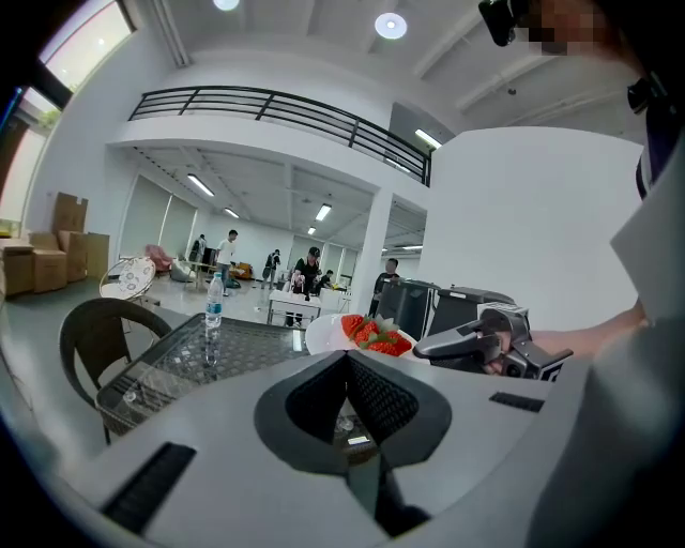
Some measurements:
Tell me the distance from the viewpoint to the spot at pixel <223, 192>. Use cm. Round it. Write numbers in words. Three hundred forty-six centimetres.
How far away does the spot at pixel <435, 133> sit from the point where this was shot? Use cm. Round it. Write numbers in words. Three hundred forty-eight centimetres.
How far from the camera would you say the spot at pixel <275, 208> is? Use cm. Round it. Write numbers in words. Four hundred fifty-four centimetres.
